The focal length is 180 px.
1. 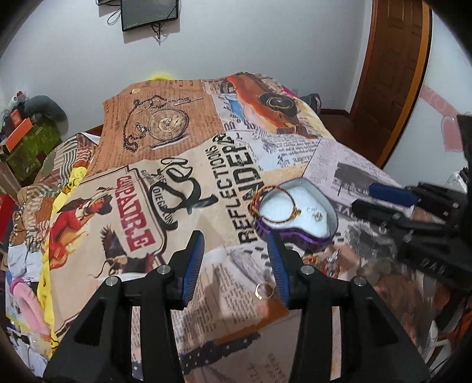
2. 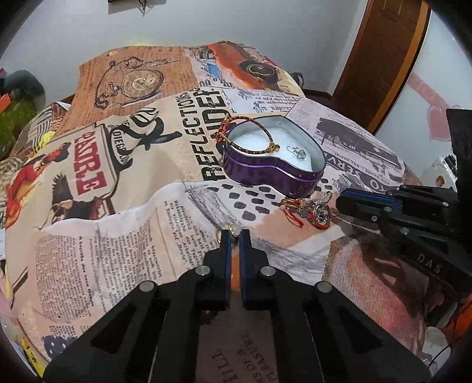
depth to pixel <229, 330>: 8.3 cm
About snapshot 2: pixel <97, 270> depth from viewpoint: 10.2 cm
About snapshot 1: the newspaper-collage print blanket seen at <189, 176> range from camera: 28.8 cm
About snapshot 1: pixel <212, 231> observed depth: 21.1 cm
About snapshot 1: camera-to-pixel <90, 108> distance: 100.3 cm
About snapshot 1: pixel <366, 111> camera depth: 150.7 cm
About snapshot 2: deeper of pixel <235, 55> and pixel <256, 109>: Pixel <235, 55>
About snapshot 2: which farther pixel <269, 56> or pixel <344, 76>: Pixel <344, 76>
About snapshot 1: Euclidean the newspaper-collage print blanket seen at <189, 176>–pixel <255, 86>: 59.4 cm
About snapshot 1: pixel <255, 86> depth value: 67.8 cm
